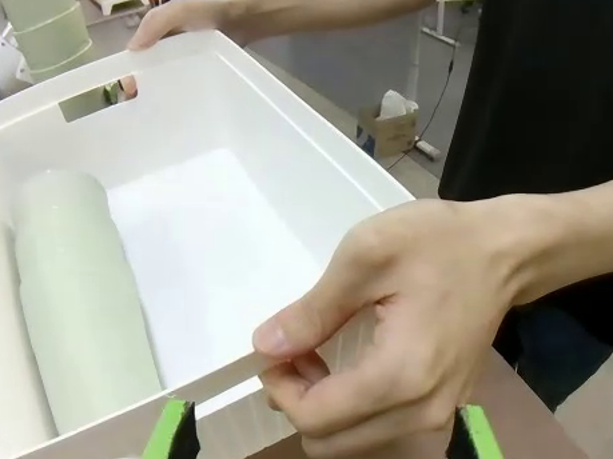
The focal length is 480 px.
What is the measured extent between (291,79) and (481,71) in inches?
112.74

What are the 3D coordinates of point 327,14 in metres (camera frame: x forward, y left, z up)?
(0.532, -0.026, 0.256)

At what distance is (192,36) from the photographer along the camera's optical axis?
449 mm

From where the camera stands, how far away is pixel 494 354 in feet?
1.693

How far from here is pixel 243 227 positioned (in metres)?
0.431

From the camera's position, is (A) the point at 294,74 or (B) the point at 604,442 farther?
(A) the point at 294,74

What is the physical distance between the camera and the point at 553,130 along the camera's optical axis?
0.474 m

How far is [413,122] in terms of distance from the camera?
230.4cm

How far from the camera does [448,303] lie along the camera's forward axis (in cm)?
19.4

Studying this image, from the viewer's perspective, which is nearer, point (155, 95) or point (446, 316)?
point (446, 316)

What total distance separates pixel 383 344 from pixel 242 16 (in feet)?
1.380

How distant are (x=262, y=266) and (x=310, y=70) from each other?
324.4 cm

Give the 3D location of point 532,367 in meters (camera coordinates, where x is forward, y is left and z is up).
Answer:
(0.680, -0.358, -0.211)

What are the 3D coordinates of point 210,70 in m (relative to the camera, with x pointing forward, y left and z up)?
(0.472, 0.098, 0.166)

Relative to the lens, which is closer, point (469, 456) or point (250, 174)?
point (469, 456)

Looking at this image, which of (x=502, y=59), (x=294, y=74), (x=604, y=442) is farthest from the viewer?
(x=294, y=74)

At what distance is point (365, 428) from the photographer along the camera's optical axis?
195 millimetres

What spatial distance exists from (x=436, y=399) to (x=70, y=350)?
22.4 cm

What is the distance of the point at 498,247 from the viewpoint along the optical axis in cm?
20.5

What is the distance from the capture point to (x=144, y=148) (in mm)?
486

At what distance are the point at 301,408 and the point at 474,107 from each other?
0.520m

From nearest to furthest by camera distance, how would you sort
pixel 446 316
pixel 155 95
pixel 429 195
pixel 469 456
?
pixel 469 456
pixel 446 316
pixel 155 95
pixel 429 195

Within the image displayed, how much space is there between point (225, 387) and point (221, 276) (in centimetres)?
18.0
